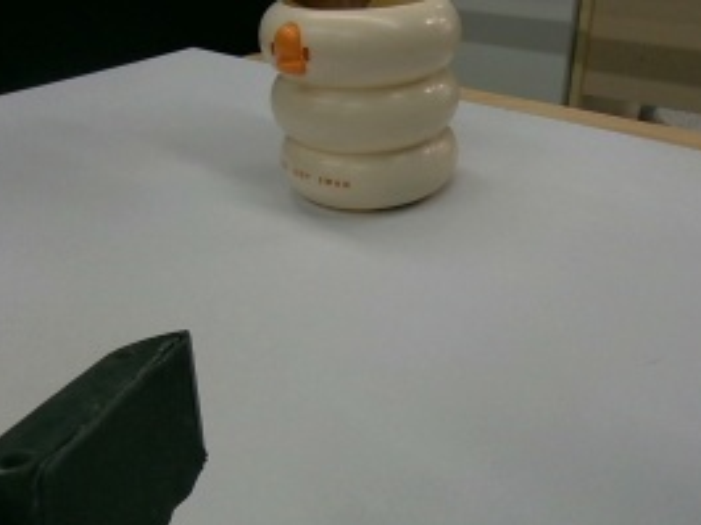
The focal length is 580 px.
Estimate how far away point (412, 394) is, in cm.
20.4
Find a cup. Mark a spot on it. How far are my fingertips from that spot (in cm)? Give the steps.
Where the fingertips would meet: pixel (458, 349), depth ≈ 11.2 cm
Cup: pixel (364, 101), depth ≈ 27.6 cm
Ahead = object depth - fingertip depth = 27.6 - 11.2 = 16.4 cm
Right of the fingertips ≈ -3.2 cm
Down from the fingertips ≈ -11.0 cm
Straight-line distance = √(ahead² + right² + down²) = √(16.4² + (-3.2)² + (-11.0)²) = 20.0 cm
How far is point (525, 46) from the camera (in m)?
1.447
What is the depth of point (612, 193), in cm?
32.7
